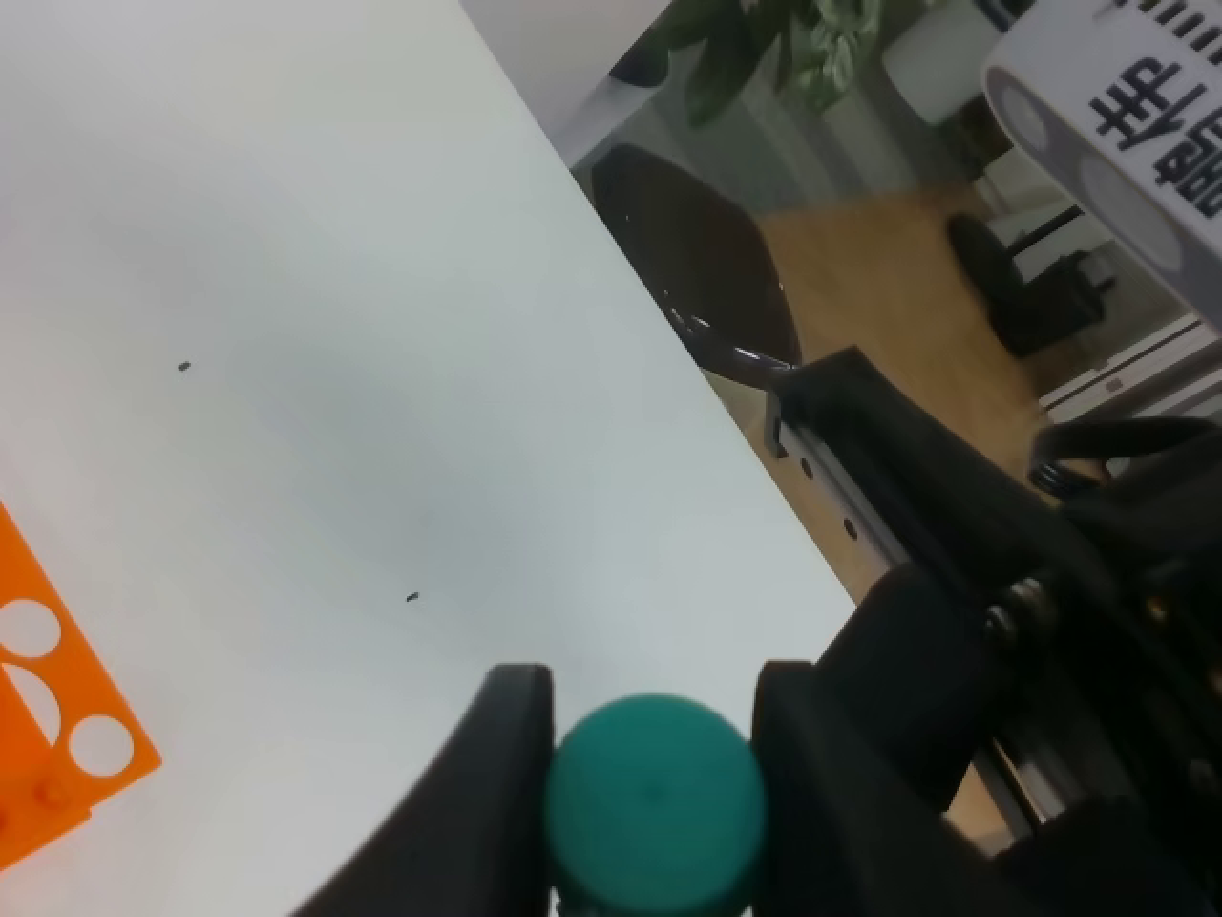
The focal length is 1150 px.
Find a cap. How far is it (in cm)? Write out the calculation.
Pixel: (655, 807)
Edge pixels: (545, 805), (764, 805)
Span in the image = 764 - 545 = 219 px
Physical span ~ 2.0 cm
Distance = focal length * physical span / span in the image = 1150 * 2.0 / 219 = 10.5 cm
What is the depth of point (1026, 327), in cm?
377.2
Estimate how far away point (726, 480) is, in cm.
51.3
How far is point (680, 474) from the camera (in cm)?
49.2
